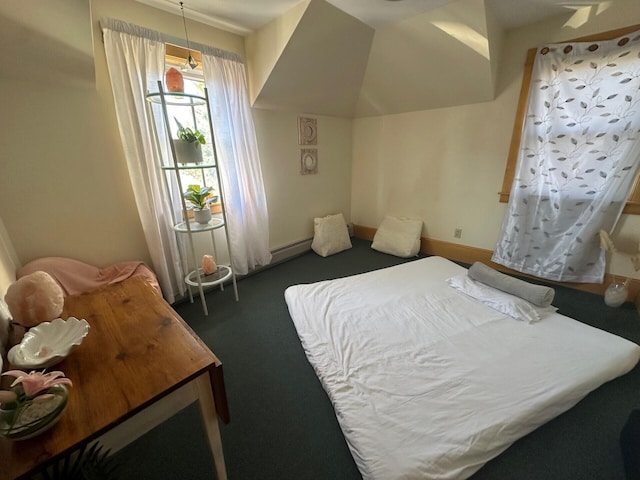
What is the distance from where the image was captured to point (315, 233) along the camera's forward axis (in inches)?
133

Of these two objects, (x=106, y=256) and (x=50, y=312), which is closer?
(x=50, y=312)

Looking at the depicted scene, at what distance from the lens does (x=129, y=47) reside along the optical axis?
1.75m

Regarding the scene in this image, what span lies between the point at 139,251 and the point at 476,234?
338 cm

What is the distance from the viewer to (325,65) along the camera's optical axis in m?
2.48

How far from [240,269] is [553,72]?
334 centimetres

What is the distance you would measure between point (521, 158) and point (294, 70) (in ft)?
7.54

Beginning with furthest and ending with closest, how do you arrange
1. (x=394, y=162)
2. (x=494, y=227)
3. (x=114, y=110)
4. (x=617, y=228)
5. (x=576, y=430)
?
(x=394, y=162), (x=494, y=227), (x=617, y=228), (x=114, y=110), (x=576, y=430)

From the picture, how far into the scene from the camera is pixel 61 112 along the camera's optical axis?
1608 mm

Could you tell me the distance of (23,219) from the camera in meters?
1.57

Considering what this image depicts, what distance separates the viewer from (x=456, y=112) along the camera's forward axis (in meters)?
2.79

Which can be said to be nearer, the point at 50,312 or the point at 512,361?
the point at 50,312

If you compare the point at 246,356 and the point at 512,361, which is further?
the point at 246,356

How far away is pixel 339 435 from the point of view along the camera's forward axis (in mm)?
1227

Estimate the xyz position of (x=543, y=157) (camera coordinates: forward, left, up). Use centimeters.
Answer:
(232, -204, 75)

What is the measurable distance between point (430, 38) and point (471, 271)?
2.06 metres

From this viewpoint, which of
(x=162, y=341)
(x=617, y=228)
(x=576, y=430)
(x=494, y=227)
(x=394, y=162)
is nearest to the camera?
(x=162, y=341)

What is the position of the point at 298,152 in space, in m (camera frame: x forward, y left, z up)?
(3.08, 0.26, 1.06)

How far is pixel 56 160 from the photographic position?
163 centimetres

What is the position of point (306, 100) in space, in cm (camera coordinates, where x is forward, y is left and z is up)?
(279, 15, 153)

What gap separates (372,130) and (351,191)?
35.8 inches

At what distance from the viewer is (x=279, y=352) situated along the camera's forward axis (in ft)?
5.72

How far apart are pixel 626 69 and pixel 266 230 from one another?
3210mm
